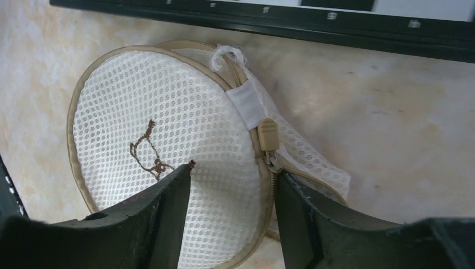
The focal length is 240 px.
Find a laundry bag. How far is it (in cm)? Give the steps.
Position in the image: (172, 106)
Endpoints: (101, 56), (261, 241)
Apparent span = √((261 - 101)² + (241 - 56)²) = 245 px
True span ≈ 15.5 cm
Distance = focal length · true span / apparent span = 240 · 15.5 / 245 = 15.2 cm
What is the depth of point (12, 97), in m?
0.308
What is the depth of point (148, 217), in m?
0.077
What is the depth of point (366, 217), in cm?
7.3
